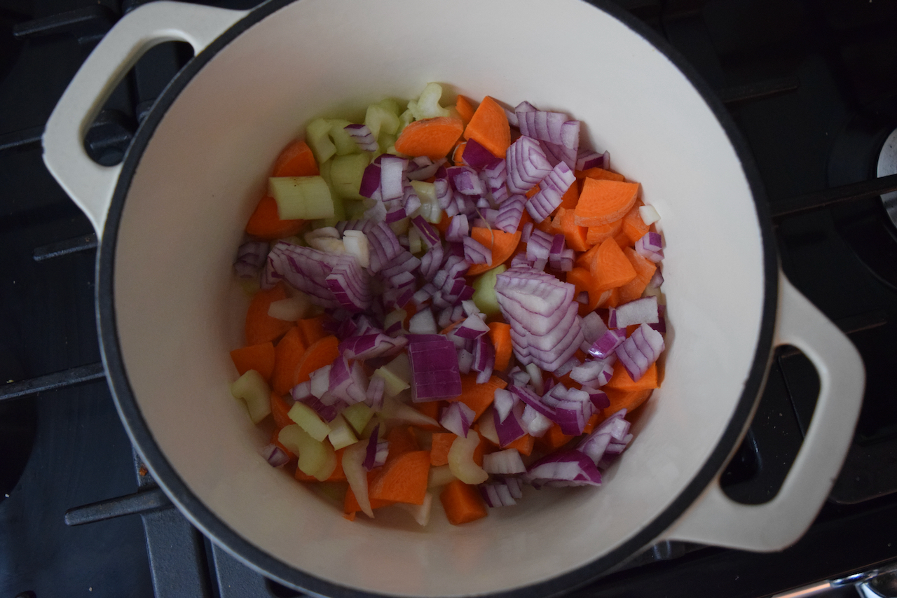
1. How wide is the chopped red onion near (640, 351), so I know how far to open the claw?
0.017 m
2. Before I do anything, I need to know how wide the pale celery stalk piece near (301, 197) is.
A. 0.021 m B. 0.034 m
A
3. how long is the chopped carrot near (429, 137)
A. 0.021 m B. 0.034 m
B
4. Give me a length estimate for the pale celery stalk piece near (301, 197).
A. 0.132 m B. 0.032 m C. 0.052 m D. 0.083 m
B
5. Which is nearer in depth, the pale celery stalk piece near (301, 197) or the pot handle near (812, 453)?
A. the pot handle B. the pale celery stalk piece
A
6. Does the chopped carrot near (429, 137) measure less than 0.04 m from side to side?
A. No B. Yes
B
